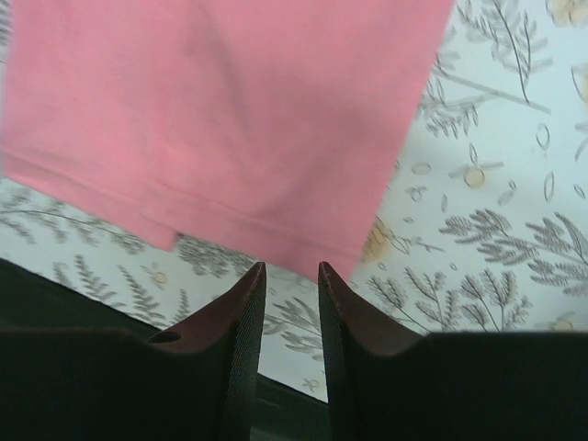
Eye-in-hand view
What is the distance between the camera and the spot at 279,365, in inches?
Roughly 9.2 inches.

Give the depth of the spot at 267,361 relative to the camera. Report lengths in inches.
Roughly 9.2 inches.

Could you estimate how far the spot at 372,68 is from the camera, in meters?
Roughly 0.167 meters.

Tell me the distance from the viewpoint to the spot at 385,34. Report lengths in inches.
Roughly 6.3 inches.

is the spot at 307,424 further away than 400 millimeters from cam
Nope.

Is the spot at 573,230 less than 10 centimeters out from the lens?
Nope.

